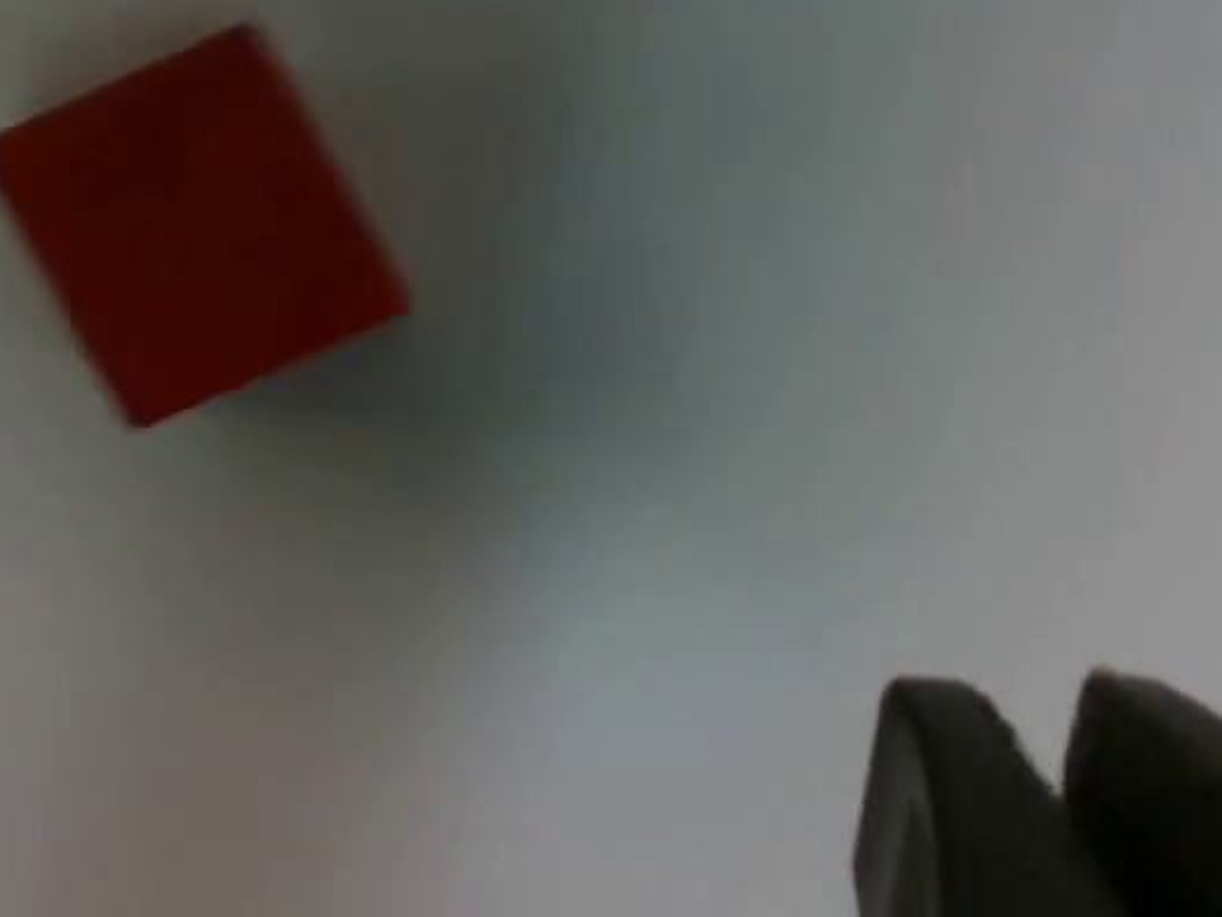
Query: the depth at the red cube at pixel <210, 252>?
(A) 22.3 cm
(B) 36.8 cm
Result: A
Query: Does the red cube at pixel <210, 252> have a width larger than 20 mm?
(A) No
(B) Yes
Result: B
